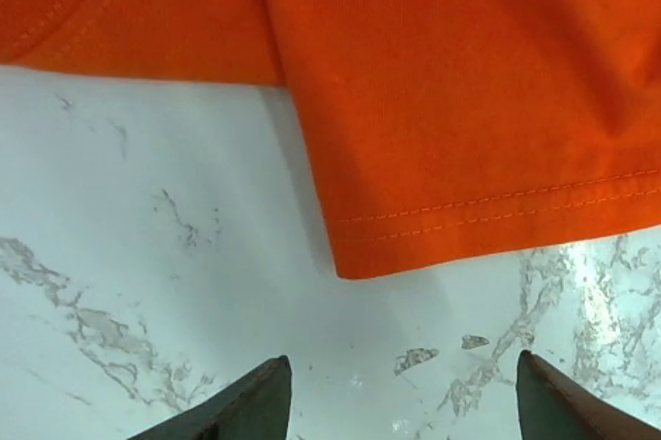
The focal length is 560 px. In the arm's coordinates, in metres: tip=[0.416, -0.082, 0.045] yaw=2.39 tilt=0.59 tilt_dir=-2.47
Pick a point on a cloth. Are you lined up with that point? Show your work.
Cloth: pixel (492, 106)
Where the gripper would land: (392, 325)
Offset right in the picture ≈ 0.028 m
Offset up in the picture ≈ 0.068 m
Picture right, in the arm's axes = (cos(yaw), sin(yaw)) = (cos(2.39), sin(2.39)) = (-0.731, 0.683)
Picture up, in the arm's axes = (-sin(yaw), cos(yaw)) = (-0.683, -0.731)
Move = offset right × picture right + offset up × picture up = 0.028 × (-0.731, 0.683) + 0.068 × (-0.683, -0.731) = (-0.067, -0.031) m
Goal = tip + move = (0.416, -0.082) + (-0.067, -0.031) = (0.349, -0.113) m
Distance to move = √((-0.067)² + (-0.031)²) = 0.074 m
Lined up (within 0.02 m)? 0.074 ≥ 0.02, so no
